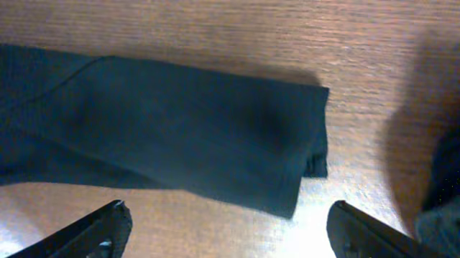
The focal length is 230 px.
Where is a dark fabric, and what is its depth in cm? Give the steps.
Location: (213, 133)
Edge pixels: (154, 187), (168, 63)
Apparent span = √((168 - 154)² + (187 - 63)²) = 125 px
Actual span ≈ 7.9 cm
Distance = focal length · actual span / apparent span = 230 · 7.9 / 125 = 14.5 cm
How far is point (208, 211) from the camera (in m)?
0.15
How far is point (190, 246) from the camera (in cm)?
15.4
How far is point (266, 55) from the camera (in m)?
0.14
